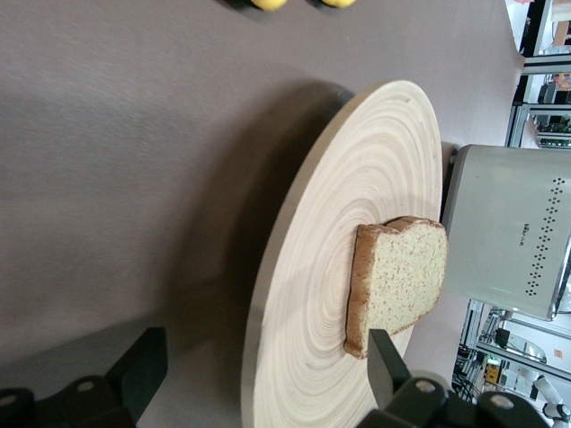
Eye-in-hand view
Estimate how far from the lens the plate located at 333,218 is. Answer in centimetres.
24 centimetres

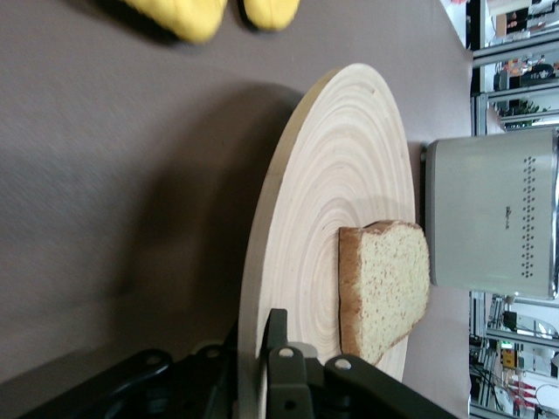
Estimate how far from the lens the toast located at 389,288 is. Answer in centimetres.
29 centimetres

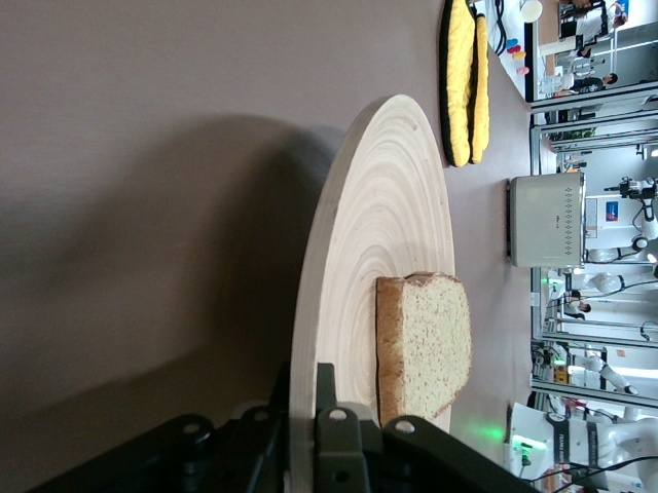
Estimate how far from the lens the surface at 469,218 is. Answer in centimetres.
67 centimetres

